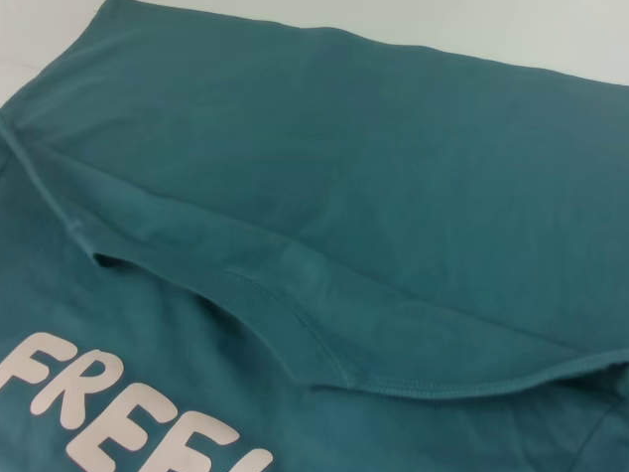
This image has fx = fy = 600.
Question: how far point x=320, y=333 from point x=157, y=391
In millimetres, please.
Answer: 93 mm

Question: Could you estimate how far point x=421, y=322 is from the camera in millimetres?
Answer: 324 mm

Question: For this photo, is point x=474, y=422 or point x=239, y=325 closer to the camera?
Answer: point x=474, y=422

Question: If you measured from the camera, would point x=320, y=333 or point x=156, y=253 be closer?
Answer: point x=320, y=333

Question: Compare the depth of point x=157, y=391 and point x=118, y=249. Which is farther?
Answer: point x=118, y=249

